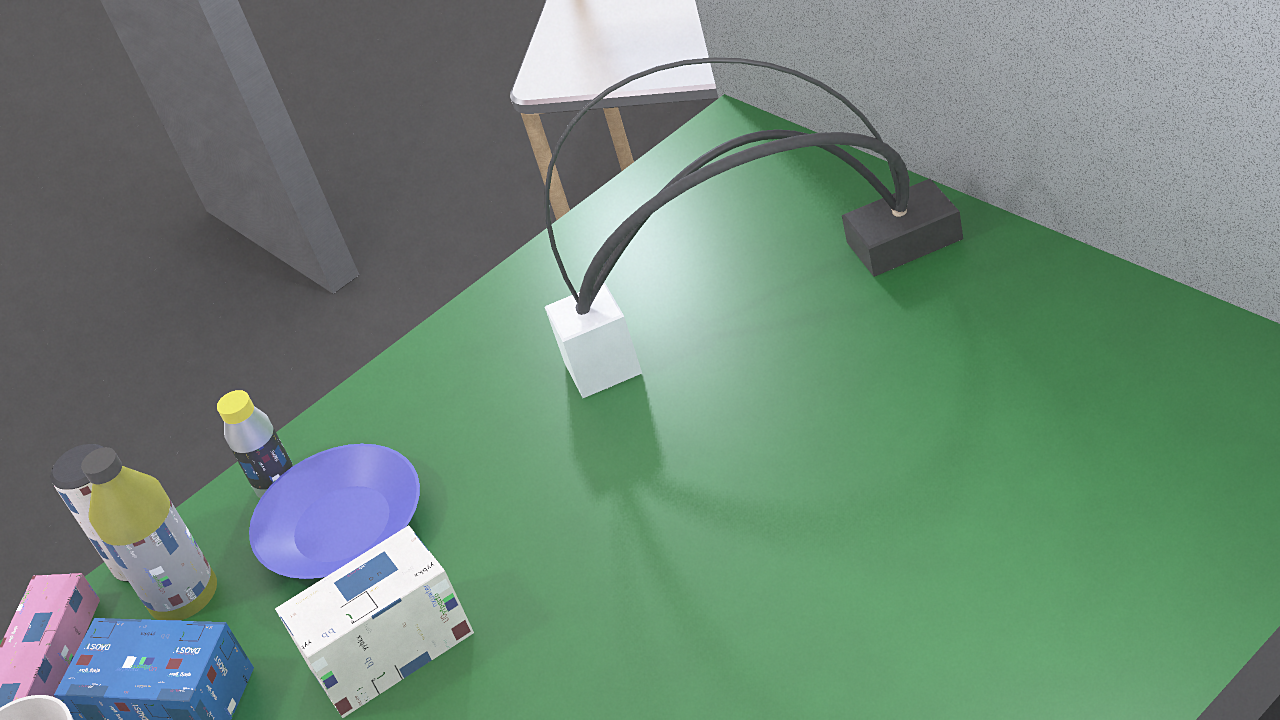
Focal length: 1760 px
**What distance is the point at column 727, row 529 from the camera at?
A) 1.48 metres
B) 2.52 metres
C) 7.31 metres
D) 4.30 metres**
A

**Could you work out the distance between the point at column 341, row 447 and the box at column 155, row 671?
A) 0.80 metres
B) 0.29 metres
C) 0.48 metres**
B

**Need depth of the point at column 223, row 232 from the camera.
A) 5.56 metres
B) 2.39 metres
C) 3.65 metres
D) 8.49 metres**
C

